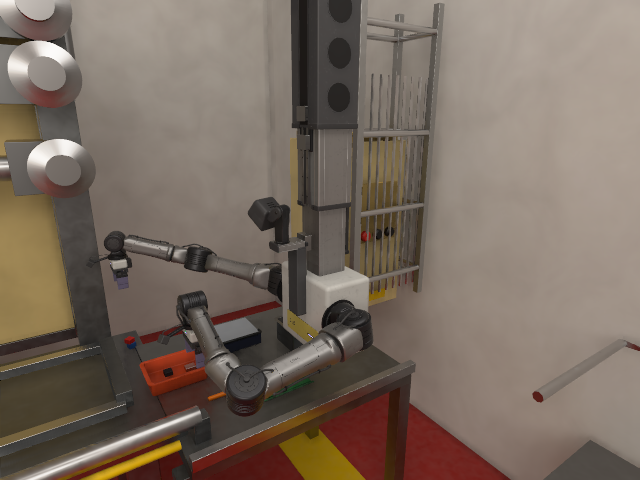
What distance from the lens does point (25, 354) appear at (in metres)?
3.076

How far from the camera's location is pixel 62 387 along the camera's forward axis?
1.523 metres

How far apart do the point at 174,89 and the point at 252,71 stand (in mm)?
684

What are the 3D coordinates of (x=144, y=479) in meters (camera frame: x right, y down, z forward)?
(-0.554, 0.756, 1.312)

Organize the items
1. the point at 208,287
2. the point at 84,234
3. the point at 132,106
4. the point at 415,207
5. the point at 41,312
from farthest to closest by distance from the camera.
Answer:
the point at 208,287
the point at 132,106
the point at 415,207
the point at 41,312
the point at 84,234

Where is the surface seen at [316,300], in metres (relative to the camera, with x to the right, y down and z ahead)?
(-0.011, 0.195, 1.342)

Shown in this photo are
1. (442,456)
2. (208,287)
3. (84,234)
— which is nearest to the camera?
(84,234)

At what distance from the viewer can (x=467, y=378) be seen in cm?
228.4

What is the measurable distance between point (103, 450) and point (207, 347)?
0.378m

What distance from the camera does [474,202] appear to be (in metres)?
2.072

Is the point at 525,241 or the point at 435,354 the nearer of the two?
the point at 525,241

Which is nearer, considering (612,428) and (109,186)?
(612,428)

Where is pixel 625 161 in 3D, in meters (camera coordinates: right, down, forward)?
(1.111, -0.285, 1.511)

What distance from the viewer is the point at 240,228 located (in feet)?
12.471

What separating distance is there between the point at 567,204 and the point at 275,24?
2700 millimetres

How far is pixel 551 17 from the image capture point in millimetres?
1643

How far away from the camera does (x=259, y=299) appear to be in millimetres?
4101

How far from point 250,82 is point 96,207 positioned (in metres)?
1.593

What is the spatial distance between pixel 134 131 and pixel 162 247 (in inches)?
71.86

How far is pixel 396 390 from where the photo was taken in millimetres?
1673

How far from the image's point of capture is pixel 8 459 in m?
1.205

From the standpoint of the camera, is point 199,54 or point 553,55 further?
point 199,54

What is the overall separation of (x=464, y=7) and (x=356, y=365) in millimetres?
1703
